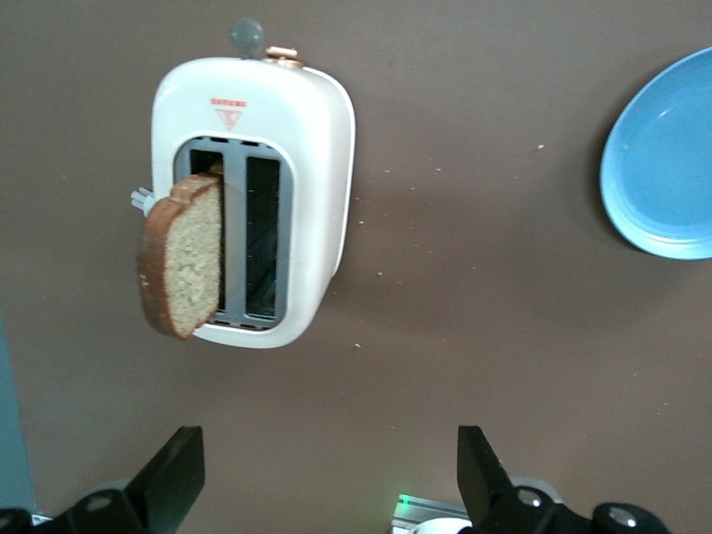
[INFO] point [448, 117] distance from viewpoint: 42.9 cm.
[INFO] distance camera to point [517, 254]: 47.6 cm.
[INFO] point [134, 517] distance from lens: 9.7 cm.
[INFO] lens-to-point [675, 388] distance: 52.2 cm.
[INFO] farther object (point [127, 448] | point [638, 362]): Point [127, 448].
